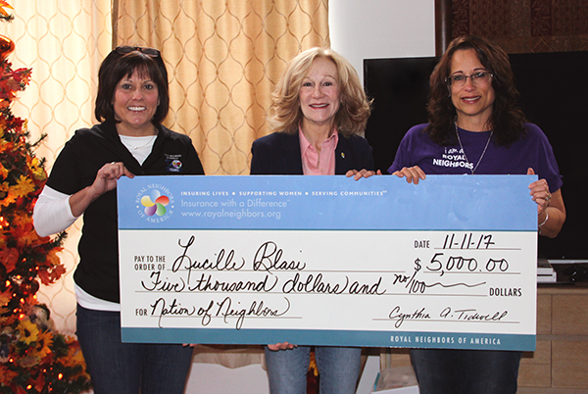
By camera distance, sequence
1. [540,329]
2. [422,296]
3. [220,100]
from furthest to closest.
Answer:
[220,100] > [540,329] > [422,296]

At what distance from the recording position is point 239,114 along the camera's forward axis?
269 cm

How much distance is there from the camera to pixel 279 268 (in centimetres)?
132

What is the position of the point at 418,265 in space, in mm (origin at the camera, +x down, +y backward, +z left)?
(195, -1289, -357)

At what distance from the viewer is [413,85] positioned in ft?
7.95

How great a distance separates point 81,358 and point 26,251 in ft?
2.08

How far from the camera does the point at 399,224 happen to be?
1.29 meters

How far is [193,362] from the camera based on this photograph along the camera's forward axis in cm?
274

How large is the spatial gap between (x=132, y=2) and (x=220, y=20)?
1.67 ft

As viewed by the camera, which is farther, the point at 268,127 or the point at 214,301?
the point at 268,127

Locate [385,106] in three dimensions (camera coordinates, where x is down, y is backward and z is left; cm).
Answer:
(-49, -244, -50)

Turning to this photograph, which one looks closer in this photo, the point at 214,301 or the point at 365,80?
the point at 214,301

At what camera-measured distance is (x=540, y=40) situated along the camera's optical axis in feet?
8.22

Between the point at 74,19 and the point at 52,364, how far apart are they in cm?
195

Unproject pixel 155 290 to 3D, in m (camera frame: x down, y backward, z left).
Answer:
(0.28, -1.35, 0.41)

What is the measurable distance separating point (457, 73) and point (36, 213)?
1357 mm

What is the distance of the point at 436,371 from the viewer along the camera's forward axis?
1384mm

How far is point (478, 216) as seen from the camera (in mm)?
1267

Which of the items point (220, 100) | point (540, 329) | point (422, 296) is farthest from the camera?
point (220, 100)

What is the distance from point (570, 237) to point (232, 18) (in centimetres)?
224

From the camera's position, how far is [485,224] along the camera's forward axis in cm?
127

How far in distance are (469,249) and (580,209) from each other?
1504 mm

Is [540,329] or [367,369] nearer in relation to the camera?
[540,329]
